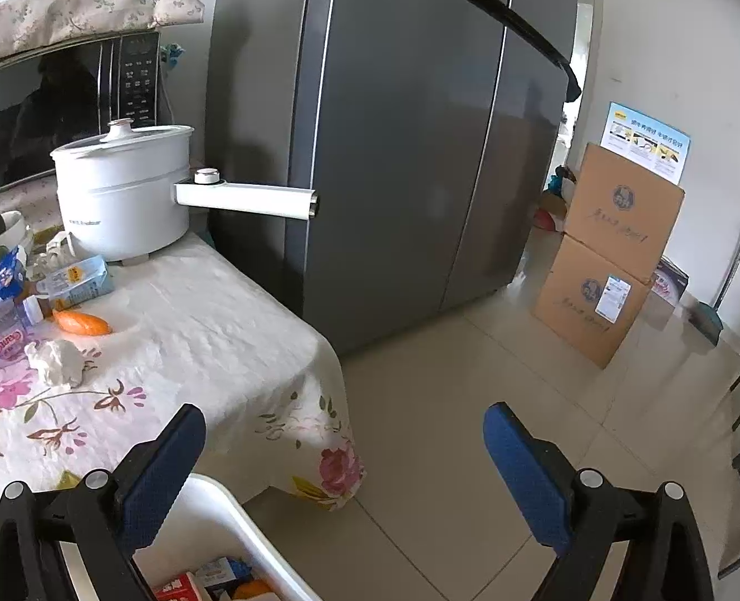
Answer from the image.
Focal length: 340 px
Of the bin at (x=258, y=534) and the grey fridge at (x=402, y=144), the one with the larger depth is the grey fridge.
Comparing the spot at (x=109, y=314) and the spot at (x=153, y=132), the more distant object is the spot at (x=153, y=132).
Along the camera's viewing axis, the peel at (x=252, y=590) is 30.8 centimetres out.
